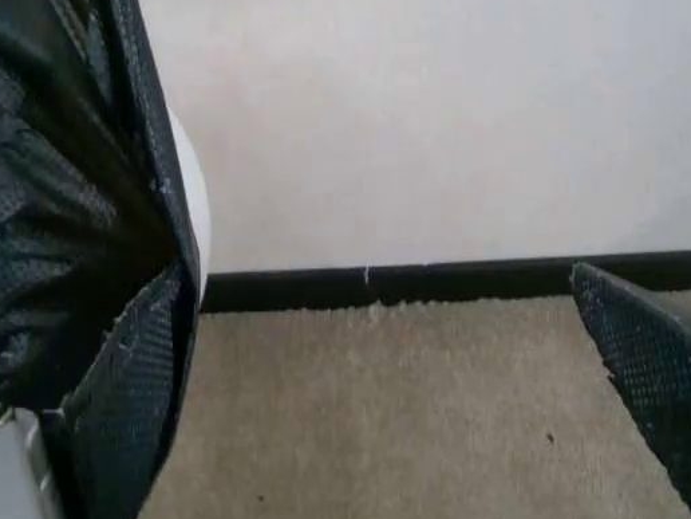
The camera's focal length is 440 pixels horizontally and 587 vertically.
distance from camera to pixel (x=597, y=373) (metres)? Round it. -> It's 0.52 metres away.
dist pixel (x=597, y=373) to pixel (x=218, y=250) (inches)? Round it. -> About 18 inches apart.
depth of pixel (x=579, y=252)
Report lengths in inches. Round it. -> I'd say 22 inches.
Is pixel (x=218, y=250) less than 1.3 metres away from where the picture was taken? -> yes
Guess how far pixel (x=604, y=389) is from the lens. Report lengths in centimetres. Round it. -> 51 centimetres.
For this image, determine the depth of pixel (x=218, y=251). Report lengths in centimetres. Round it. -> Around 54 centimetres.
